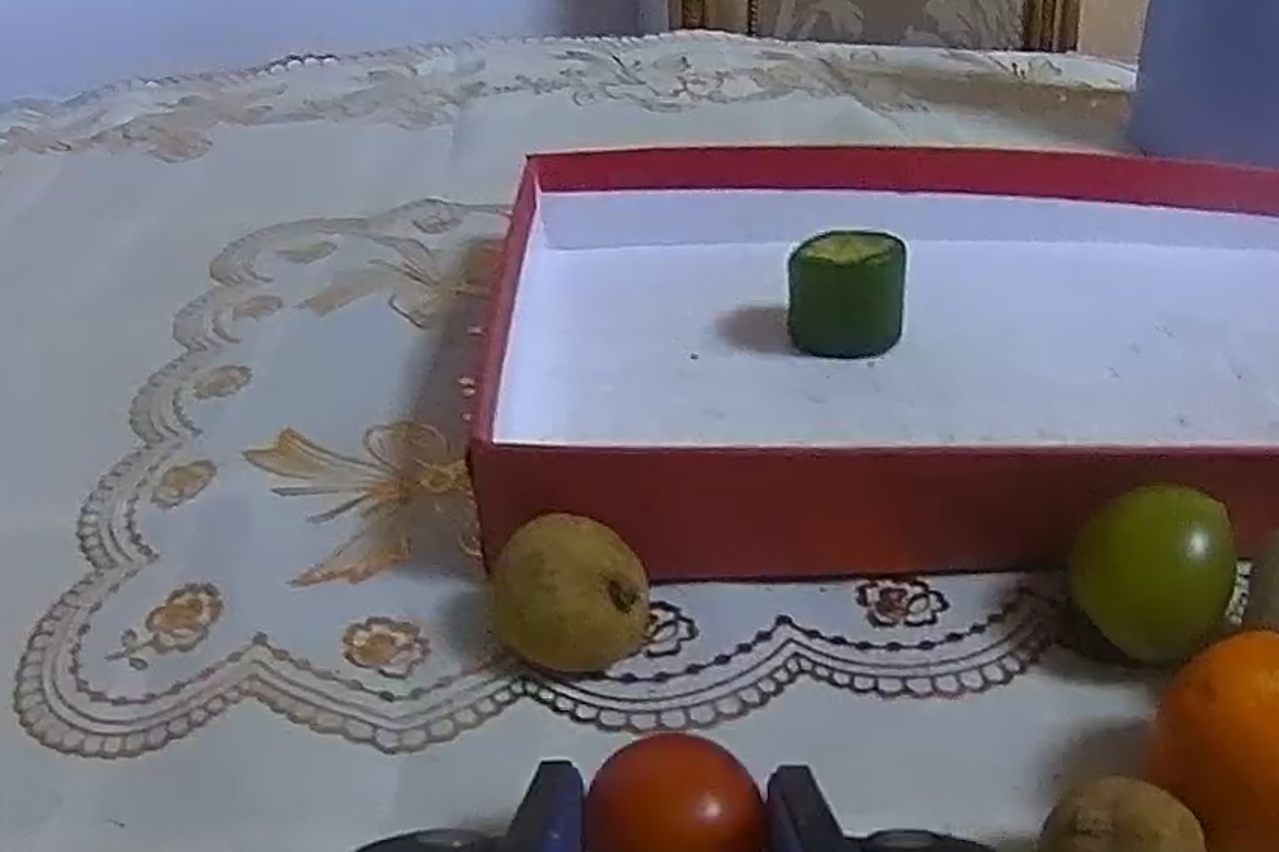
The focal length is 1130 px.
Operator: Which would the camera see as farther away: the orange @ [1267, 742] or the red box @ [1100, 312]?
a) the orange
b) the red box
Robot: b
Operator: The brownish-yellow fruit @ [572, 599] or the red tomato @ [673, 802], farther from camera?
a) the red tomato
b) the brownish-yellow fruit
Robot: b
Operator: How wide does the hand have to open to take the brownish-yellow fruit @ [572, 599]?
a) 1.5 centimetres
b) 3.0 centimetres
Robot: b
